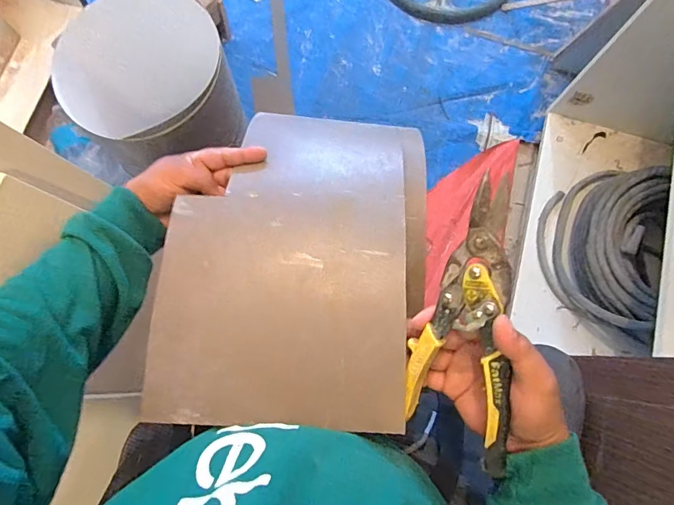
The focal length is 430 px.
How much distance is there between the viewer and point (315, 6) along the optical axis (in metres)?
1.372

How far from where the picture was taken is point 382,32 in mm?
1354

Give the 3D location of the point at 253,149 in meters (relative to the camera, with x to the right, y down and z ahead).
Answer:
(-0.092, -0.113, 0.472)

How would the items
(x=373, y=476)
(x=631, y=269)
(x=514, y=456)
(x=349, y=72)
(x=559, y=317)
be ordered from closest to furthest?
(x=373, y=476) < (x=514, y=456) < (x=631, y=269) < (x=559, y=317) < (x=349, y=72)

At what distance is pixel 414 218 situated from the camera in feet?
1.512

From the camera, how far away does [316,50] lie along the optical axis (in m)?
1.330

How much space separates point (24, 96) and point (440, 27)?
1238mm

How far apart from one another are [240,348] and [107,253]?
0.159 metres

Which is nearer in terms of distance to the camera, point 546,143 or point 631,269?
point 631,269

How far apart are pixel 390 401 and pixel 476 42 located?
4.383 ft

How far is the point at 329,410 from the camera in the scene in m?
0.371

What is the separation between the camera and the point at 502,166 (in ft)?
3.991

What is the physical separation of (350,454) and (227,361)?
0.437ft

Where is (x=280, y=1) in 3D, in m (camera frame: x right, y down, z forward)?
(-0.180, -0.795, 1.363)

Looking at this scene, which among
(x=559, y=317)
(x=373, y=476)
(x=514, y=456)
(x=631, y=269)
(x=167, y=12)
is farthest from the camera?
(x=559, y=317)

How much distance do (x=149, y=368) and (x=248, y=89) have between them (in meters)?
1.076

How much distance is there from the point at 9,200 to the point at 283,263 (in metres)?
0.334

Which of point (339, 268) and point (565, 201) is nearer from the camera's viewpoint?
point (339, 268)

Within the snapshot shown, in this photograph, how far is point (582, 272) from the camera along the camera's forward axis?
1.007 metres

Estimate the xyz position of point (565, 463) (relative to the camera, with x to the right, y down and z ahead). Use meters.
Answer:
(0.177, 0.163, 0.333)

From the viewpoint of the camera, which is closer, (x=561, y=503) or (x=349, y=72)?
(x=561, y=503)

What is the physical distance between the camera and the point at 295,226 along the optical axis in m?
0.425

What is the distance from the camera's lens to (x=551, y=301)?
3.418 feet
